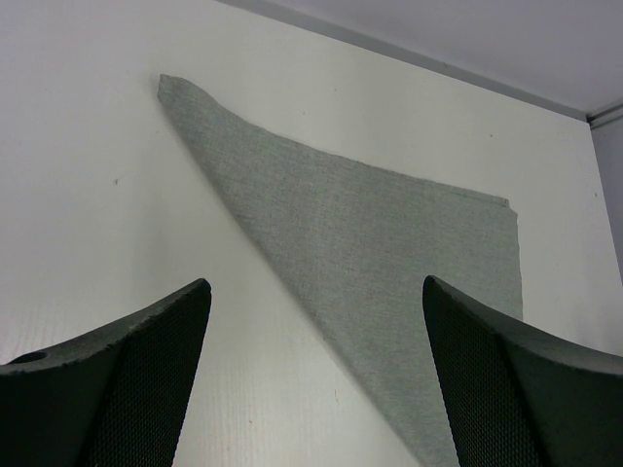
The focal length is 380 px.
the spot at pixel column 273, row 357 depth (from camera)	14 in
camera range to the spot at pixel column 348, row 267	16 in
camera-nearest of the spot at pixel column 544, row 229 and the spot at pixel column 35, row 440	the spot at pixel column 35, row 440
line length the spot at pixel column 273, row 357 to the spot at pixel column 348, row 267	5 in
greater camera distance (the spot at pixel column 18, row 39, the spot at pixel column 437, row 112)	the spot at pixel column 437, row 112
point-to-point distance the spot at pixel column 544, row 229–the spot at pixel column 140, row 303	22 in
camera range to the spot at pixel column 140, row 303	12 in
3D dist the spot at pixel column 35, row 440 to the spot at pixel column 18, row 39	14 in
